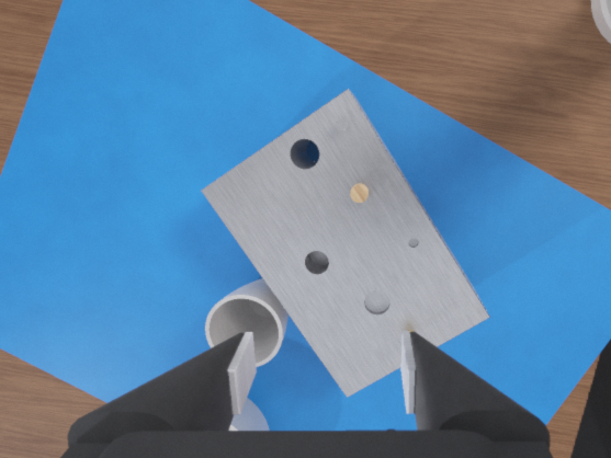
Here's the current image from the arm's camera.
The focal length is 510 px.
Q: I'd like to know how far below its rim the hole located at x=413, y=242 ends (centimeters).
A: ~0.5 centimeters
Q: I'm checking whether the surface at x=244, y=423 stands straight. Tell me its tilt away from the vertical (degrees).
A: ~4 degrees
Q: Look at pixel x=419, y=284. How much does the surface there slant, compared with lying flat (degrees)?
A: ~0 degrees
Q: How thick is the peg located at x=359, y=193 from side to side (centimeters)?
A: ~1.3 centimeters
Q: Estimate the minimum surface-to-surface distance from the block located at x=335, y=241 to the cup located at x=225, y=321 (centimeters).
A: ~0.6 centimeters
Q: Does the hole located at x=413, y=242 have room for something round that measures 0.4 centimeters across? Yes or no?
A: yes
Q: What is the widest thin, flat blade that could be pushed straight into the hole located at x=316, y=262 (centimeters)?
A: ~1.8 centimeters
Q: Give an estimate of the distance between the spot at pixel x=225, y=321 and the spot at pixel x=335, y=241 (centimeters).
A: ~12.5 centimeters
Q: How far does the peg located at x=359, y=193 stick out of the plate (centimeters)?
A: ~1.0 centimeters
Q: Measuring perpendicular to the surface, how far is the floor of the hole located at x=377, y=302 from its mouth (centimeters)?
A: ~0.6 centimeters
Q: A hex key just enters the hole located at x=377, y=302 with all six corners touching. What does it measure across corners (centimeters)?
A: ~2.0 centimeters
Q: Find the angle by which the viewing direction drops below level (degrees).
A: ~76 degrees
